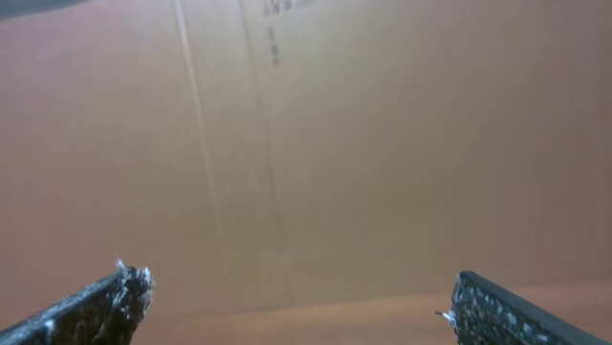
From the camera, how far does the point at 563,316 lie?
47.7 cm

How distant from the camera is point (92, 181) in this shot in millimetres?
724

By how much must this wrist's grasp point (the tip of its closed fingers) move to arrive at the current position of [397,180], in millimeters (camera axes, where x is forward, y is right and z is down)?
(518, 186, -16)

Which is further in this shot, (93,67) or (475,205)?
(93,67)

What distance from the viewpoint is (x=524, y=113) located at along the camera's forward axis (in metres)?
0.561

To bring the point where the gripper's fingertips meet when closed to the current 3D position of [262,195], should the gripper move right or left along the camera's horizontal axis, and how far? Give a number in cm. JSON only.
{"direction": "left", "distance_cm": 8.6}

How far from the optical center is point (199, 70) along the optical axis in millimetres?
657

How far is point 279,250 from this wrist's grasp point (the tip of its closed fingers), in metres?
0.592

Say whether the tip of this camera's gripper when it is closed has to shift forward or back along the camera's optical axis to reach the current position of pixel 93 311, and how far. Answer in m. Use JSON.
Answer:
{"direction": "back", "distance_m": 0.025}

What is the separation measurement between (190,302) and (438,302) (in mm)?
534

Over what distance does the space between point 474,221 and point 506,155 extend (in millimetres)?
137

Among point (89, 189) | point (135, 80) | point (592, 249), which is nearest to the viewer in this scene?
point (592, 249)

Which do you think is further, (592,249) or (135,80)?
(135,80)

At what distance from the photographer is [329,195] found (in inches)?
25.18

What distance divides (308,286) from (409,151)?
1.148 feet

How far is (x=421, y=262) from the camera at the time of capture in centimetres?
62.0

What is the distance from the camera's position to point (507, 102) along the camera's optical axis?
0.564 meters

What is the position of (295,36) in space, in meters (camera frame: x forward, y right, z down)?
(0.617, -0.016, -0.267)

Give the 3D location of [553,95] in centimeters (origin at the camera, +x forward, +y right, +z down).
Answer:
(55.0, 44.8, -13.5)

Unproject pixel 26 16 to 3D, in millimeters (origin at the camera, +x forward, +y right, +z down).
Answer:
(703, -632, -351)

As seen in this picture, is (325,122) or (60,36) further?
(60,36)

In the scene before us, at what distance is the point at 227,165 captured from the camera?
2.196 feet

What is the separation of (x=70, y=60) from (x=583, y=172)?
108.0 centimetres

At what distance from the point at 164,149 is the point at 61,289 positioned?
1.527ft

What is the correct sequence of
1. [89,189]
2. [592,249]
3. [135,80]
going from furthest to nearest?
[89,189] > [135,80] > [592,249]

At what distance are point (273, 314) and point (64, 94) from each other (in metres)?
0.689

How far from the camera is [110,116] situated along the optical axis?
27.58 inches
